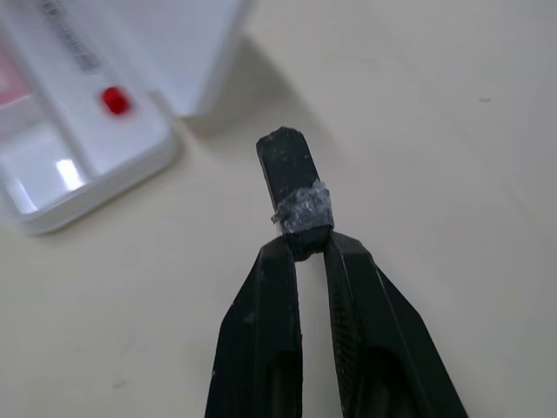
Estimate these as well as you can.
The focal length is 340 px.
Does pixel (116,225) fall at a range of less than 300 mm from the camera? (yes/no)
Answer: yes
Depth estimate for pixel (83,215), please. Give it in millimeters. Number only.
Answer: 166
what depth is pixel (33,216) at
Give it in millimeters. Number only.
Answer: 164
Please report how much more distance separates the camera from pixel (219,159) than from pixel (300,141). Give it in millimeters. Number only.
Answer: 78
